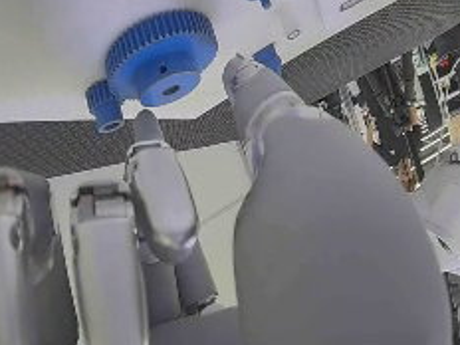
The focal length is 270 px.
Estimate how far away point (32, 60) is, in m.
0.098
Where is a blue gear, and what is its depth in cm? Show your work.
Location: (157, 60)
Endpoints: (108, 76), (215, 40)
Span in pixels = √((215 - 108)² + (76 - 40)²) = 113 px
Real span ≈ 5.6 cm
Depth = focal length · real span / span in pixels = 270 · 5.6 / 113 = 13.4 cm
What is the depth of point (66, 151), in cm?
23.1
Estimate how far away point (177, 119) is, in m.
0.295
